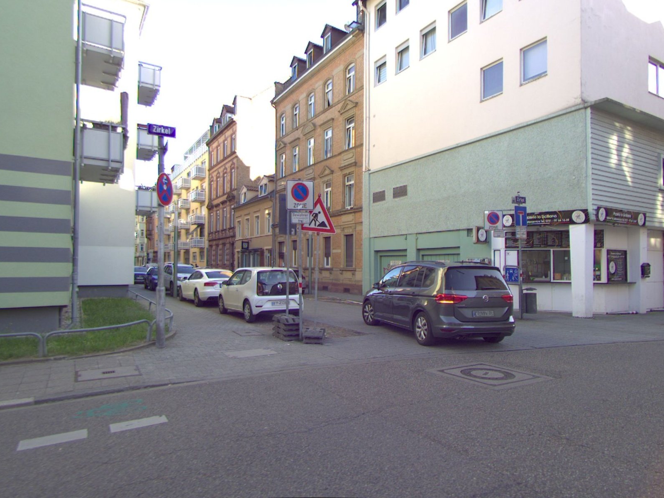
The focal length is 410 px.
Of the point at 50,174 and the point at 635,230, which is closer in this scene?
the point at 50,174

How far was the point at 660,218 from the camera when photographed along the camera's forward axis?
604 inches

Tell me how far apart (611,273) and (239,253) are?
3028cm

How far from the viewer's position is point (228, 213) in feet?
137

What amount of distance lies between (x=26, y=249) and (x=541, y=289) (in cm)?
1520

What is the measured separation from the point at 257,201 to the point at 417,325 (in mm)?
28648

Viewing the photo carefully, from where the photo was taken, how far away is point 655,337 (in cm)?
893

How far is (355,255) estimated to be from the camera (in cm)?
2297

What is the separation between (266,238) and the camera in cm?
3358

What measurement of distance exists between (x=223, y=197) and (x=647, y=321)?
38.4m

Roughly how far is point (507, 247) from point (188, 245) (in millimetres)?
48421

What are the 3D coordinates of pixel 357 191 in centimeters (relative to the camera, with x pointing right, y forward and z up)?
(138, 2286, 307)

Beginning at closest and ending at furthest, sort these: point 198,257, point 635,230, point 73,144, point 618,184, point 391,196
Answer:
point 73,144
point 618,184
point 635,230
point 391,196
point 198,257

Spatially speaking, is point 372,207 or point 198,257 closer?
point 372,207

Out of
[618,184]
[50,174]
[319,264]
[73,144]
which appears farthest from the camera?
[319,264]

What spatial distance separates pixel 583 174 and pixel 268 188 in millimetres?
25028

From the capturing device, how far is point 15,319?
7.70m

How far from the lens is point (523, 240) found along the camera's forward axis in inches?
592

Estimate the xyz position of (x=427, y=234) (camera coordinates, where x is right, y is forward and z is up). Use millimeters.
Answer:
(4216, 18365, 624)

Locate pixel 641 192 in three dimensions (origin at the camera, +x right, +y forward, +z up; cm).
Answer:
(1071, 1460, 188)

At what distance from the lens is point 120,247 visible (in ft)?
55.4

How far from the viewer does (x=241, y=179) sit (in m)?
40.6

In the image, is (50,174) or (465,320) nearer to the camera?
(465,320)
